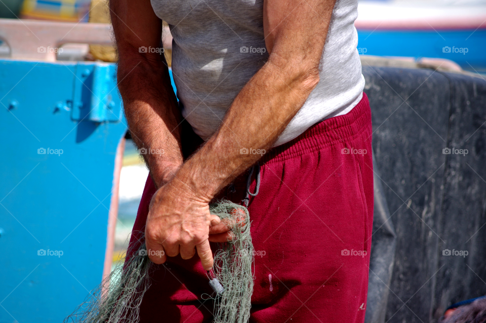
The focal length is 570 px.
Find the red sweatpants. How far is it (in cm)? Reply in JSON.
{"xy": [290, 233], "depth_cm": 87.4}
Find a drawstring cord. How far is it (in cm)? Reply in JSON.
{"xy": [249, 183], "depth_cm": 88.4}
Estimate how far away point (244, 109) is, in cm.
77.8
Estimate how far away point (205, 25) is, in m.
0.85
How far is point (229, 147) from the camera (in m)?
0.78
